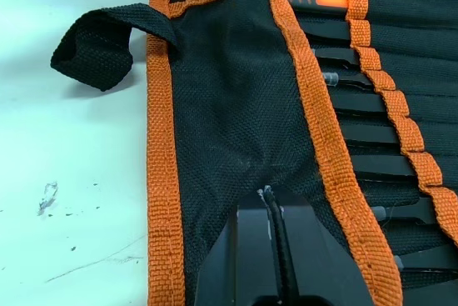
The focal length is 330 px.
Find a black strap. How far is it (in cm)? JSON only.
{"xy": [93, 55], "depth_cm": 12.1}
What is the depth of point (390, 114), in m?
0.132
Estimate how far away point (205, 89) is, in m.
0.129
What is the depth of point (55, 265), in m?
0.094
